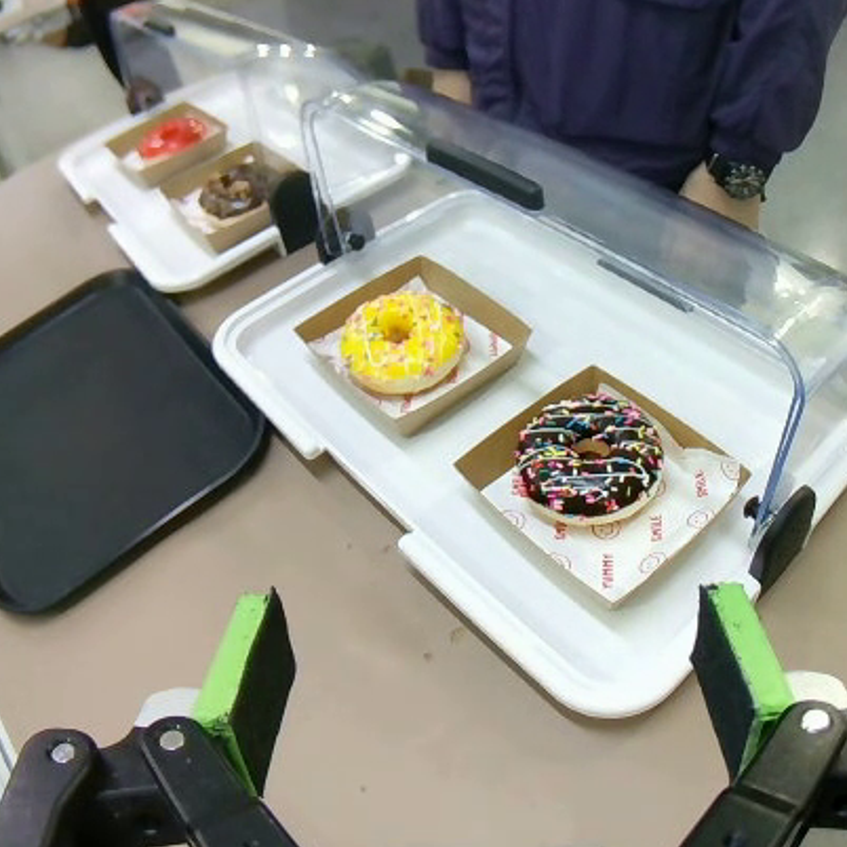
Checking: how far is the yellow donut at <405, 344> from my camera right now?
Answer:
55.5 centimeters
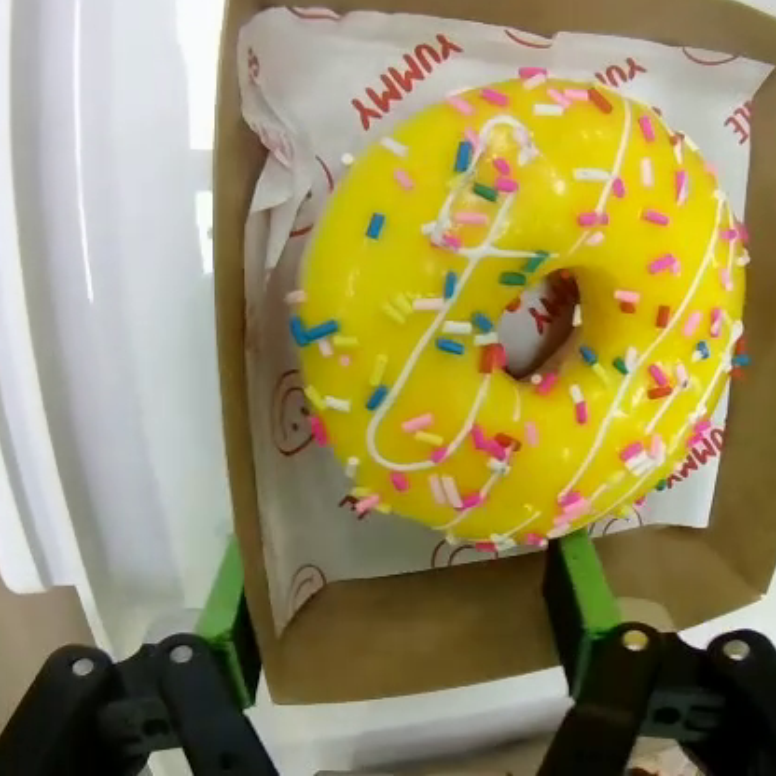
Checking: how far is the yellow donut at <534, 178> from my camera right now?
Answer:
10.5 centimeters
